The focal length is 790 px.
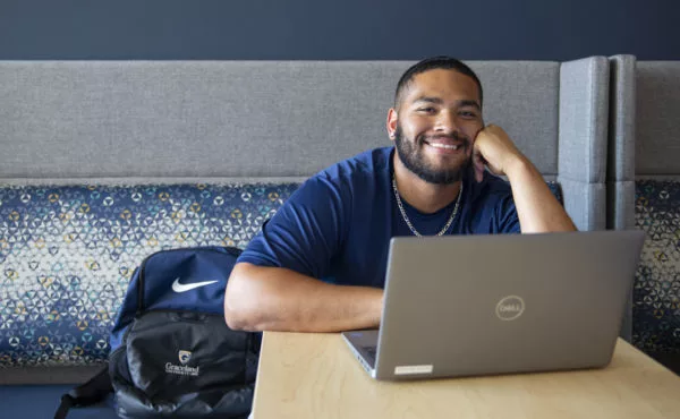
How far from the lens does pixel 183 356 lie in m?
1.87

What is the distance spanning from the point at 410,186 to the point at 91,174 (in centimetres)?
96

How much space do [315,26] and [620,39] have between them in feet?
3.21

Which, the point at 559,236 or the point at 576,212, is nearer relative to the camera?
the point at 559,236

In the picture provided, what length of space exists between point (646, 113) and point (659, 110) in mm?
37

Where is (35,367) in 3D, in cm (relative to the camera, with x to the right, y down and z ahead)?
(-84, 44, 219)

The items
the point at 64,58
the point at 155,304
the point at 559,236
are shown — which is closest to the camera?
the point at 559,236

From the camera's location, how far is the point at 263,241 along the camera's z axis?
1.59 meters

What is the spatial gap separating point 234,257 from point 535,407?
1.04 meters

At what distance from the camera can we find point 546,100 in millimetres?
2234

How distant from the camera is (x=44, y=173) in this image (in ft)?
7.22

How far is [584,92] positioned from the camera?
2.07 metres

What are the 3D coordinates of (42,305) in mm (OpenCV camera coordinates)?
(-780, 251, 2084)

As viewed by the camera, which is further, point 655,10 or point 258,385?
point 655,10

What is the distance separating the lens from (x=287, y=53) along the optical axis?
246 cm

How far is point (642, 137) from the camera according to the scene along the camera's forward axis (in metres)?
2.26

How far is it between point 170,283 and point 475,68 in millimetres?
1011

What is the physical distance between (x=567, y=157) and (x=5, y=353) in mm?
1595

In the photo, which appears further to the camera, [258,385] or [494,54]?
[494,54]

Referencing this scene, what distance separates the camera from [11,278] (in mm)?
2082

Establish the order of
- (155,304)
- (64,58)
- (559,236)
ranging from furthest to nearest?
(64,58) > (155,304) > (559,236)

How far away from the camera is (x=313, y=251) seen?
162 centimetres

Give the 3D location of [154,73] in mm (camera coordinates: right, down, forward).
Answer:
(-508, -375, 2180)
